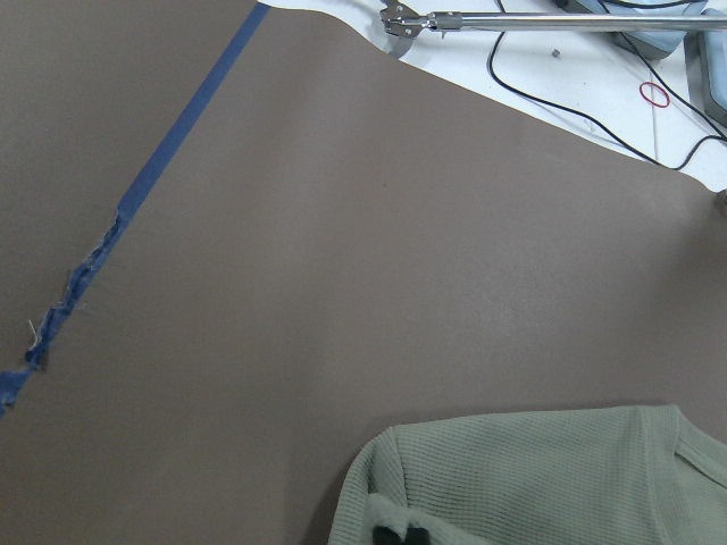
Let me know the depth of the point at 101,286. (in cm) Roughly is fine. Number only.
Answer:
24
Not the pixel distance, the real one: how far is the point at 601,19 from the point at 415,124? (in cm) Roughly is fine. Number only.
Answer:
39
is the point at 451,173 closer than 14 cm to the camera
Answer:
No.
how far away is the point at 114,35 from the camera in this shot
(in cm) Roughly is fine. Number only.
Answer:
32
What depth would a depth sensor at the camera report for the point at 601,19? (in cm) Roughly is fine. Number only.
Answer:
59
Along the viewing direction, how far away is the point at 385,477? (in cm) Roughly is fine. Number only.
Answer:
24
Is the point at 709,449 nearer to the point the photo was taken from than the point at 415,124?
Answer:
Yes.
